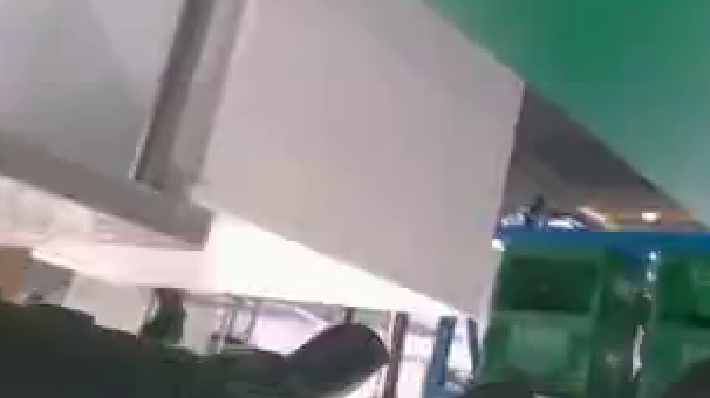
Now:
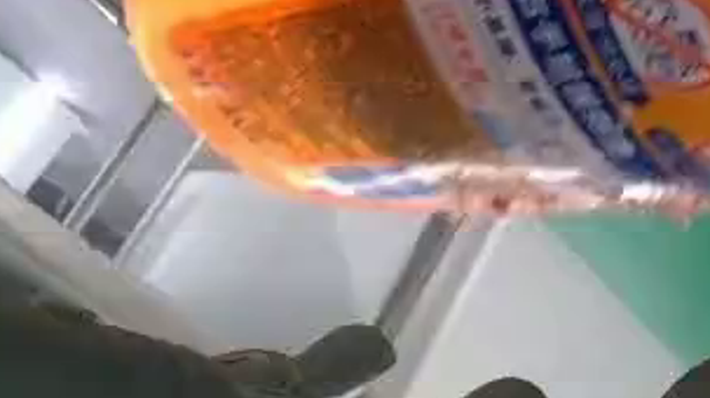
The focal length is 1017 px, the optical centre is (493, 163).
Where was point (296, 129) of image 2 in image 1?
out of view
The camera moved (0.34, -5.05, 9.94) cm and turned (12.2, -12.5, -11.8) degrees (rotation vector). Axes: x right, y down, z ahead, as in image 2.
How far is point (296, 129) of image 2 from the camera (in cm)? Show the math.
Same point in image 1: out of view, so can't triangulate
Estimated depth ≈ 17.2 cm
